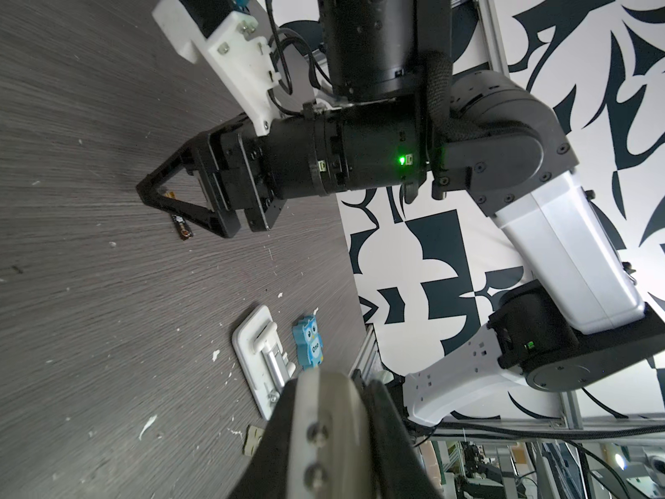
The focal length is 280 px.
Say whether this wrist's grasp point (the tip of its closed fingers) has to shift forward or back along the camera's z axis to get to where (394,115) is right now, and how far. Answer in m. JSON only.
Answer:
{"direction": "forward", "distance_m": 0.079}

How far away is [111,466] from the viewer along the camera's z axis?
0.603 ft

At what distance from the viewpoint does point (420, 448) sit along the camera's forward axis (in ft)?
2.887

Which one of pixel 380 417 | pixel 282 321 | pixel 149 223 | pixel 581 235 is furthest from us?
pixel 282 321

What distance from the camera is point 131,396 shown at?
0.660 ft

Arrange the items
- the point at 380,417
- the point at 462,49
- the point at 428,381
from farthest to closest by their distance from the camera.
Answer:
the point at 462,49 → the point at 428,381 → the point at 380,417

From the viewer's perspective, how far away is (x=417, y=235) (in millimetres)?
761

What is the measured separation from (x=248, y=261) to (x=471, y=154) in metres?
0.274

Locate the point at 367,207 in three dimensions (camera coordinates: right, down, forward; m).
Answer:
(0.100, -0.113, 0.793)

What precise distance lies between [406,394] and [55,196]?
492 mm

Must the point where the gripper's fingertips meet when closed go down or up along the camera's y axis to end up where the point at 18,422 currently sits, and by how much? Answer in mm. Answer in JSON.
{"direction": "down", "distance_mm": 37}

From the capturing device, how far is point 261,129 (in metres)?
0.189

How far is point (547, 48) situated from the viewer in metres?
0.621

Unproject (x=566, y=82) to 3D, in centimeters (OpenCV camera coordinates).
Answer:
(52.8, -35.2, 61.8)

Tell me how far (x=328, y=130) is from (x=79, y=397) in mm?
221

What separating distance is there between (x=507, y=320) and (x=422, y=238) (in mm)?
433

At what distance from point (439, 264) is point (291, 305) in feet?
1.573

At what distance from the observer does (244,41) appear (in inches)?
6.97

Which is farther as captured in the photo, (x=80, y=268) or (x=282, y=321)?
(x=282, y=321)

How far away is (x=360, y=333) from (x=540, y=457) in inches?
20.16

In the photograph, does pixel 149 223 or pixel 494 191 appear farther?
pixel 149 223

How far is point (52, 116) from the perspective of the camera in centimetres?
18.2

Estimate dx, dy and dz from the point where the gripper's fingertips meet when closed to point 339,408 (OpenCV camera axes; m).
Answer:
(0.003, -0.011, -0.026)

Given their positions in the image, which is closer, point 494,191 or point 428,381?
point 494,191

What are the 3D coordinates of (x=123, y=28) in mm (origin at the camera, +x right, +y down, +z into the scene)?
(-187, -184, 240)

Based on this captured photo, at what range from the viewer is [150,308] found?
22.4cm

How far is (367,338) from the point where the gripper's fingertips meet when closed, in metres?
0.694
